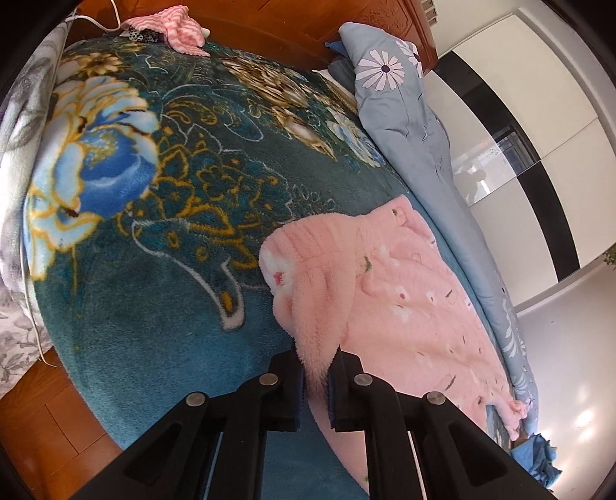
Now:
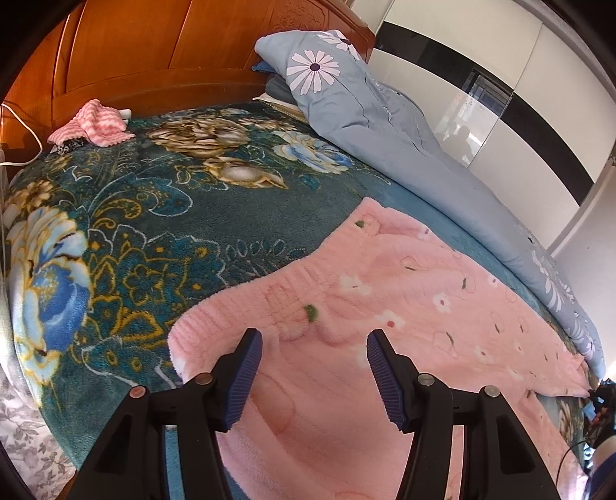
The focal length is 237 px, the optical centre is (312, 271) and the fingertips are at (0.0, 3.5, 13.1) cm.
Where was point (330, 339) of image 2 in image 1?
[366, 288]
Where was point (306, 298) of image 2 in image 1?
[365, 250]
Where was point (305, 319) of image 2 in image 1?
[364, 266]
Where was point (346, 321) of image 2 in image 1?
[378, 279]
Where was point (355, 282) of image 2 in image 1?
[387, 254]
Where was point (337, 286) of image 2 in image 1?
[378, 251]
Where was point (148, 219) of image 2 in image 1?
[223, 131]
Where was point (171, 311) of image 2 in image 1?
[244, 218]
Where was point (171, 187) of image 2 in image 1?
[244, 114]
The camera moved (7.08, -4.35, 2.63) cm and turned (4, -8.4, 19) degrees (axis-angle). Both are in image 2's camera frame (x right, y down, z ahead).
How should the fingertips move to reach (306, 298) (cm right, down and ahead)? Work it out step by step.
Same point in image 1: (365, 250)
Lens distortion: small
Without the rotation = (365, 250) rotated by (-4, 8.4, -19) degrees = (394, 243)
Disparity in x = 394 − 306 = 88 px
Pixels from centre = 394 − 312 = 82 px
Depth = (focal length × move right − pixels from centre × move ahead) ÷ disparity = (237 × 7.08 − 82 × 2.63) ÷ 88 = (1677.96 − 215.66) ÷ 88 = 1462.3 ÷ 88 = 16.6 cm
Right of the camera = (x − centre x) × depth ÷ focal length = (306 − 312) × 16.6 ÷ 237 = -0.4 cm
Down from the camera = (y − centre y) × depth ÷ focal length = (298 − 271) × 16.6 ÷ 237 = 1.9 cm
From the fingertips = (right, down, depth) − fingertips = (-0.4, 1.9, 16.6) − (0.0, 3.5, 13.1) = (-0.4, -1.6, 3.5) cm
Between the fingers? no
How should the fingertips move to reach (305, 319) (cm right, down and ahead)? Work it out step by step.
Same point in image 1: (364, 266)
Lens distortion: small
Without the rotation = (364, 266) rotated by (-4, 8.4, -19) degrees = (399, 259)
Disparity in x = 399 − 305 = 94 px
Pixels from centre = 399 − 312 = 87 px
Depth = (focal length × move right − pixels from centre × move ahead) ÷ disparity = (237 × 7.08 − 87 × 2.63) ÷ 94 = (1677.96 − 228.81) ÷ 94 = 1449.15 ÷ 94 = 15.4 cm
Right of the camera = (x − centre x) × depth ÷ focal length = (305 − 312) × 15.4 ÷ 237 = -0.5 cm
Down from the camera = (y − centre y) × depth ÷ focal length = (319 − 271) × 15.4 ÷ 237 = 3.1 cm
From the fingertips = (right, down, depth) − fingertips = (-0.5, 3.1, 15.4) − (0.0, 3.5, 13.1) = (-0.5, -0.4, 2.3) cm
Between the fingers? no
